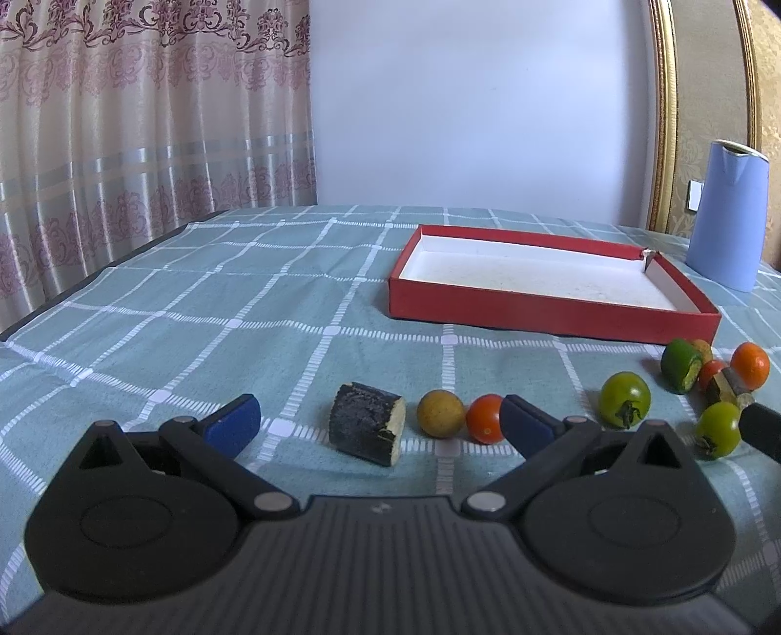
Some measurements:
Getting the red box at (660, 296) to the red tomato at (483, 413) means moving it which way on screen, right or left? -> left
Moving the yellow-brown round fruit at (440, 411) toward the red box at (660, 296): is that a move to the left or to the right in this view? -> right
Does the yellow-brown round fruit at (440, 411) measure over 4.6 cm across? -> no
The red tomato at (483, 413) stays put; to reach it, must the red box at (660, 296) move farther from the camera or closer to it? -> closer
For moving the yellow-brown round fruit at (440, 411) to the red box at (660, 296), state the direction in the image: up or down. -> up
If the gripper picked up the red box at (660, 296), would it bring it closer to the camera or farther from the camera to place it at the yellow-brown round fruit at (440, 411)? -> closer
